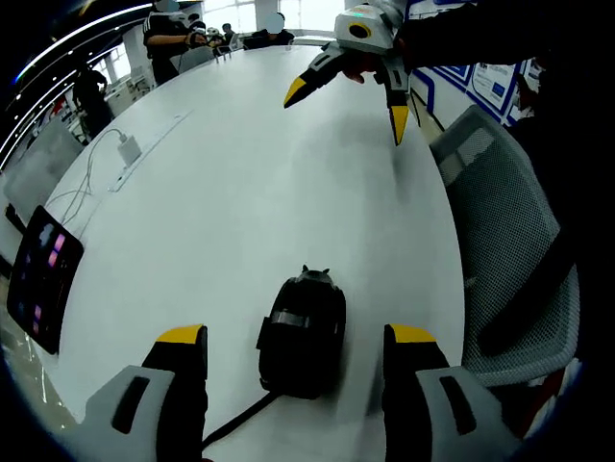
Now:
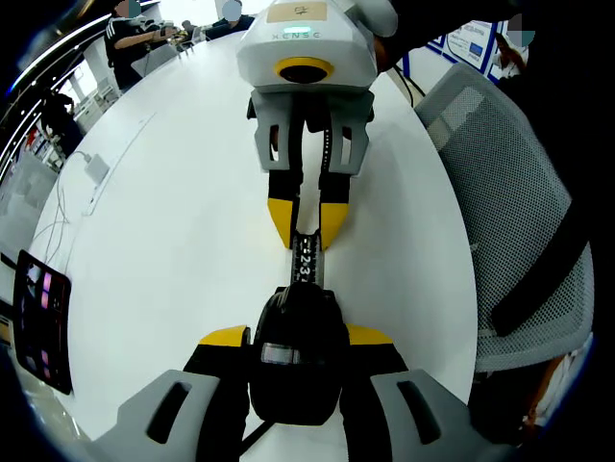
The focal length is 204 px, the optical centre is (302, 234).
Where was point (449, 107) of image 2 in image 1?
[462, 145]
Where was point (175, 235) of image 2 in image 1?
[200, 223]
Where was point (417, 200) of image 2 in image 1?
[420, 227]
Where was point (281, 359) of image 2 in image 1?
[294, 323]
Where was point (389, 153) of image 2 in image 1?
[401, 182]
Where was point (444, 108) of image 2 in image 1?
[458, 145]
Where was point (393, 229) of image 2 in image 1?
[395, 248]
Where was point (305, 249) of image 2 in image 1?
moved
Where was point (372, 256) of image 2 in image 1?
[374, 269]
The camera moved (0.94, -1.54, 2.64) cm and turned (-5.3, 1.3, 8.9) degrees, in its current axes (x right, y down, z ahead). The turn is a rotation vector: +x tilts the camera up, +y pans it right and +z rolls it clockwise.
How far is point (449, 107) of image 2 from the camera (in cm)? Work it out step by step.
Match in image 1: (462, 145)
Lens distortion: too large to triangulate
Depth ≈ 23.4 cm
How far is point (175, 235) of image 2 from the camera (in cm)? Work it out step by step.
Match in image 1: (200, 223)
Lens distortion: too large to triangulate
Depth ≈ 19.6 cm
